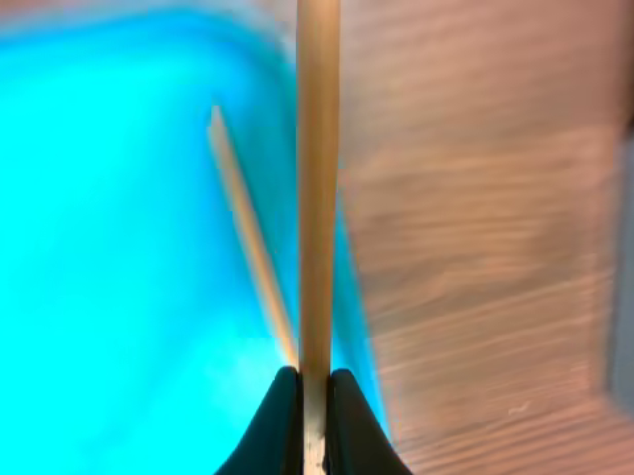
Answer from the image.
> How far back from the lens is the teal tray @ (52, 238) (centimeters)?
18.6
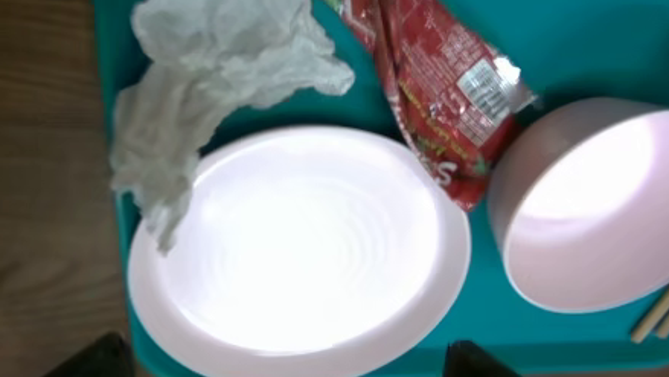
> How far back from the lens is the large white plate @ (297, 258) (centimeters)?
29.2
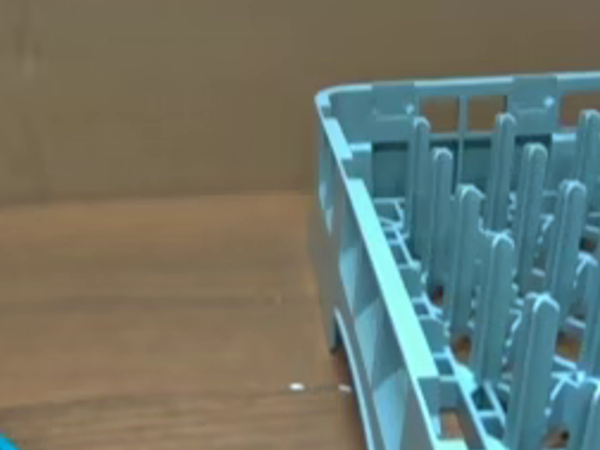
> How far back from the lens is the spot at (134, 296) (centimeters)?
49.3
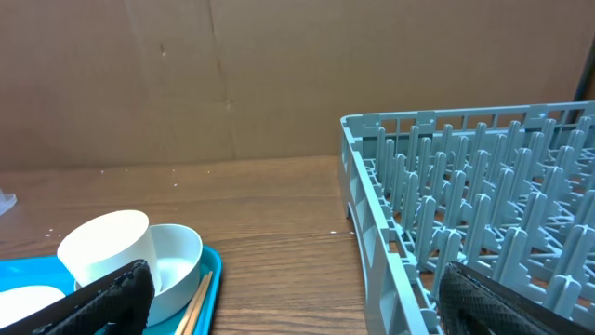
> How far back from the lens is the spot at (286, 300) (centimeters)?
31.2
